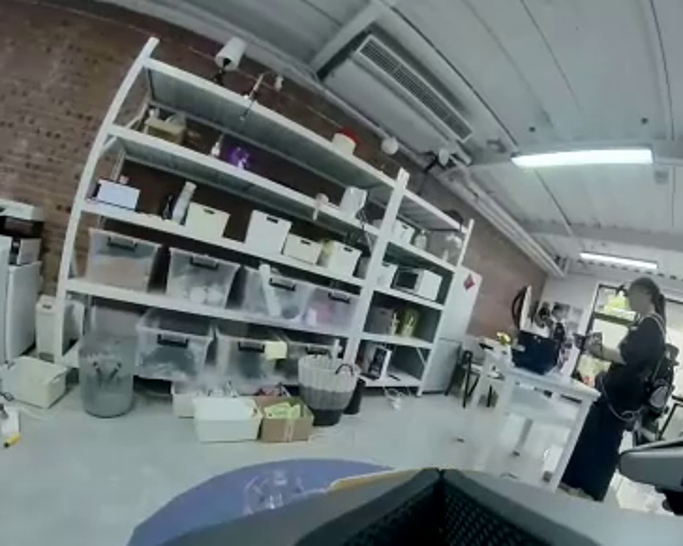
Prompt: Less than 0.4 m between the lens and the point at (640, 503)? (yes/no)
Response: no

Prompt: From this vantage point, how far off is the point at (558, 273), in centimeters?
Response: Looks like 420.5 cm.

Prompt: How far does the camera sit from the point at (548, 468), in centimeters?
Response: Roughly 141.5 cm from the viewpoint.

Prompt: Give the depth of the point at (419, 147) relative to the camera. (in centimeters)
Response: Maybe 288.8 cm.

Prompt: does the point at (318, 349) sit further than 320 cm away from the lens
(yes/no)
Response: no

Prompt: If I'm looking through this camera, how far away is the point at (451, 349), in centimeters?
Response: About 291.2 cm.

